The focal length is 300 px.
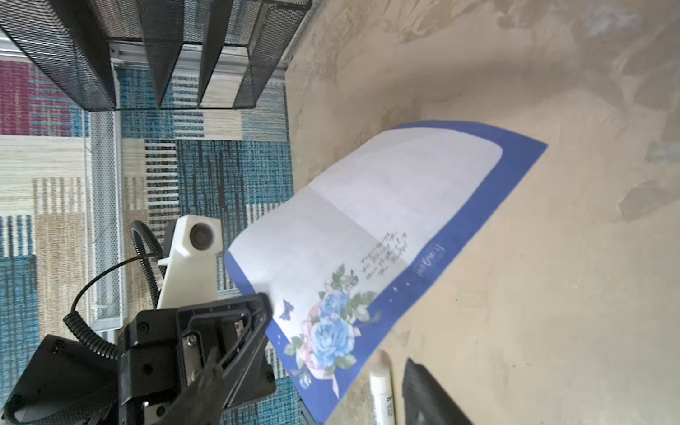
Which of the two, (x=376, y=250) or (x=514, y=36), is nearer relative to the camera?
(x=376, y=250)

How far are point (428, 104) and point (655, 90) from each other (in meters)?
0.15

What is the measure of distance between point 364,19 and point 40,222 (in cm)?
66.2

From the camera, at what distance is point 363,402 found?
0.45 metres

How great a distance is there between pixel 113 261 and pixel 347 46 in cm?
55.1

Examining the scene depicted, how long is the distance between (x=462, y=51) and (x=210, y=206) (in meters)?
0.58

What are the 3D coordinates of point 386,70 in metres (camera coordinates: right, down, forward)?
(0.050, -0.149, 0.347)

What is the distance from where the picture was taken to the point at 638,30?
0.535 ft

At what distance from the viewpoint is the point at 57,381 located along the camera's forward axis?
199mm

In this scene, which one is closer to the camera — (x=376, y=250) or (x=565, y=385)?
(x=376, y=250)

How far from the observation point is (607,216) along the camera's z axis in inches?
7.08

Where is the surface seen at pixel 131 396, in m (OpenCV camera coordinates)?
(-0.125, 0.103, 0.172)

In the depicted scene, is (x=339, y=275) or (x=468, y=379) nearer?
(x=339, y=275)

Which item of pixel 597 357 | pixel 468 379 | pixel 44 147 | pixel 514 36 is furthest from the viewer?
pixel 44 147

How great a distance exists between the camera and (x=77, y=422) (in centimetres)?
21.5

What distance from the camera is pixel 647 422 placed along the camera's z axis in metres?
0.17

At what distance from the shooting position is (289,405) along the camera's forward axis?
0.72 metres

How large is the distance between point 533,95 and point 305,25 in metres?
0.46

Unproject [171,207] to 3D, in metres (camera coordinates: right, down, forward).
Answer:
(-0.369, -0.011, 0.633)

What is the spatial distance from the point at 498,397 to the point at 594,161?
0.570 ft

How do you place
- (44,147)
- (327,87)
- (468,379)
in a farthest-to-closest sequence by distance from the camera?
(44,147), (327,87), (468,379)

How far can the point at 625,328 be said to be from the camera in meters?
0.18

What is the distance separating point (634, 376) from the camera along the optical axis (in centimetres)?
17.5
